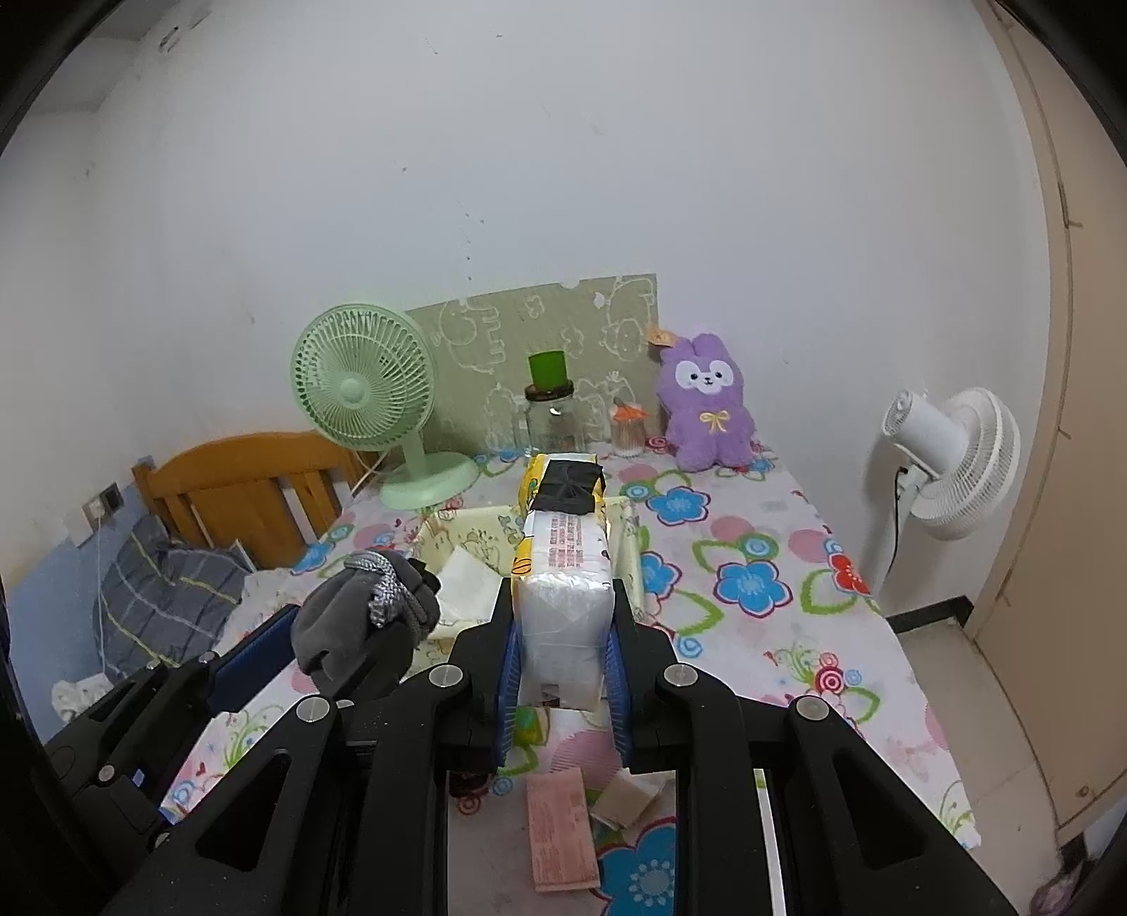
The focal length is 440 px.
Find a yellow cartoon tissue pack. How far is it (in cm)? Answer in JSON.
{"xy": [561, 567], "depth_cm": 9.5}
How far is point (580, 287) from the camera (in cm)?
65.8
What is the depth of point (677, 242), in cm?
60.7
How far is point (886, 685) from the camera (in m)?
0.254
